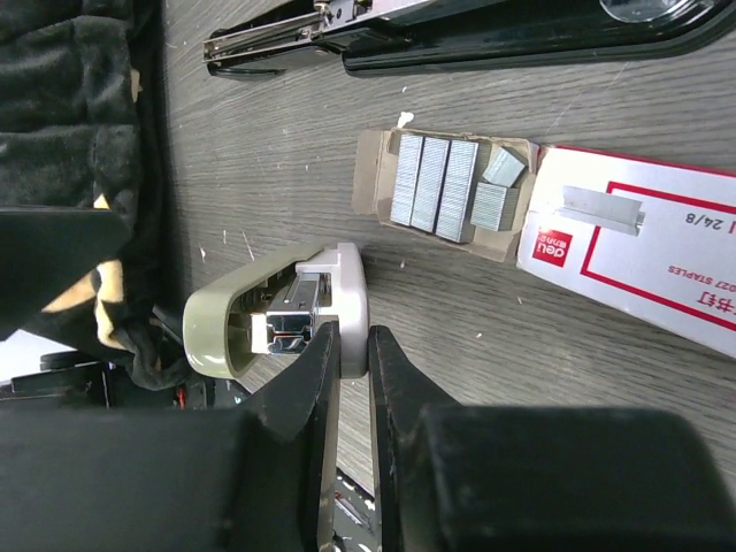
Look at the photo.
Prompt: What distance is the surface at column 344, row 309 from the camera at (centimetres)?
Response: About 13.4 cm

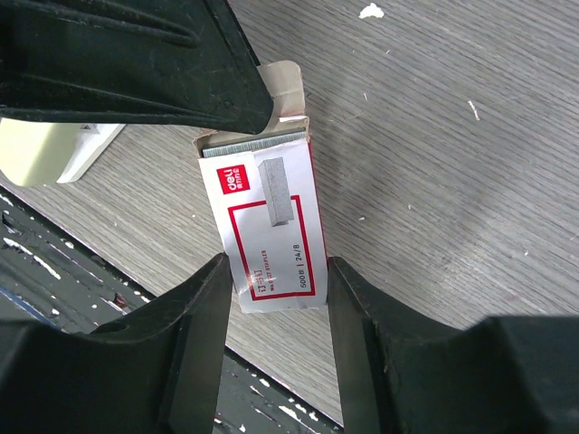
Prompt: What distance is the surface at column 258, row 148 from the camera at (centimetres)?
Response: About 12.3 cm

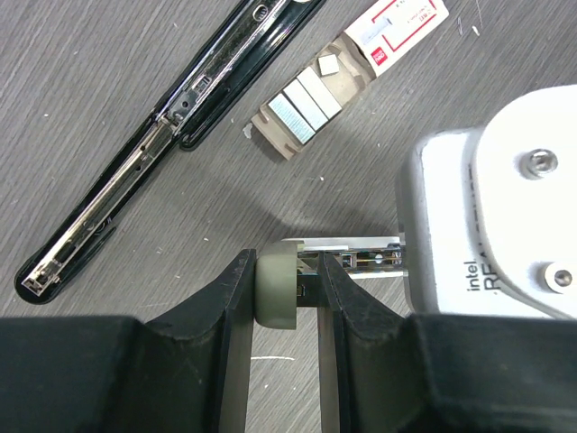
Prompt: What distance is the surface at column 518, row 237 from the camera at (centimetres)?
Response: About 6.0 cm

